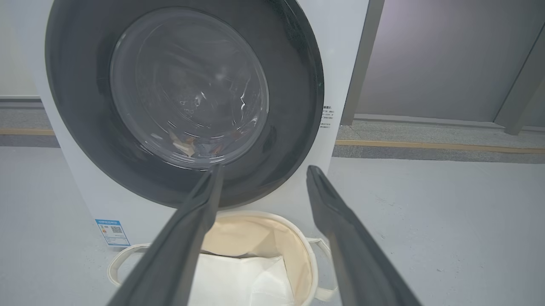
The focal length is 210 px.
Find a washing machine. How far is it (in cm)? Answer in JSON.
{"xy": [188, 84], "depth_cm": 43.8}
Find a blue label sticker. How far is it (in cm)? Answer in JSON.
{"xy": [110, 228], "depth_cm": 54.3}
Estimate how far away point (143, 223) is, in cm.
54.0
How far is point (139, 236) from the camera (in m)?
0.565
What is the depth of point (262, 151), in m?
0.439
